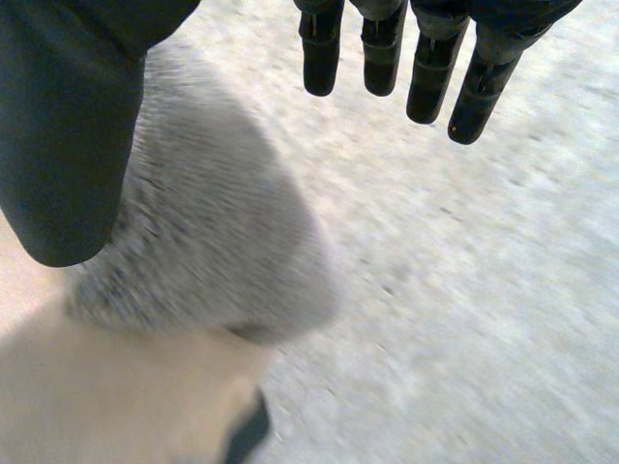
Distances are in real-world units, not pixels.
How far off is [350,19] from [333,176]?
0.849ft

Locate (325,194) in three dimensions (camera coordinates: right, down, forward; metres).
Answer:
(0.029, -0.052, 0.581)

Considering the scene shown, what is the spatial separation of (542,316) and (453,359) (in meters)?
0.137

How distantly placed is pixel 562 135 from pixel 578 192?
0.087 meters

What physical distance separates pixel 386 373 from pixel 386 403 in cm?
4.2

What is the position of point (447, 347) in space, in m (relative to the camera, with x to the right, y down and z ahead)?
(0.200, 0.168, 0.537)

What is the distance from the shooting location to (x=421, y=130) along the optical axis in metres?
0.575

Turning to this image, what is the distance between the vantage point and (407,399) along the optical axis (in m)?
0.535

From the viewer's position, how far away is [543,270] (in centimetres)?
53.3

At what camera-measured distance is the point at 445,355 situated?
0.536m

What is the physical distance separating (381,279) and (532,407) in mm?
265

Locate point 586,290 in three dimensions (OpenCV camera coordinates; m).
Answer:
(0.389, 0.086, 0.524)

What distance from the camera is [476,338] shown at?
534 millimetres

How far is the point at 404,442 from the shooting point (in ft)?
1.739

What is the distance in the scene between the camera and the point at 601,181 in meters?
0.538

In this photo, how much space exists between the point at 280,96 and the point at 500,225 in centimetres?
38.7

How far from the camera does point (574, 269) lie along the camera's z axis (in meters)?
0.529

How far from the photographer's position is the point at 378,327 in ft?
1.806
